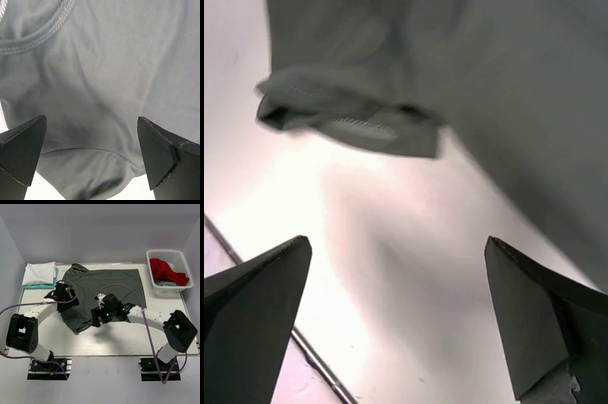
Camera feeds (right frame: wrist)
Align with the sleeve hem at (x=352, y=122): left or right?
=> left
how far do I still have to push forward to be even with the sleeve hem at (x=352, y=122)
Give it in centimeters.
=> 10
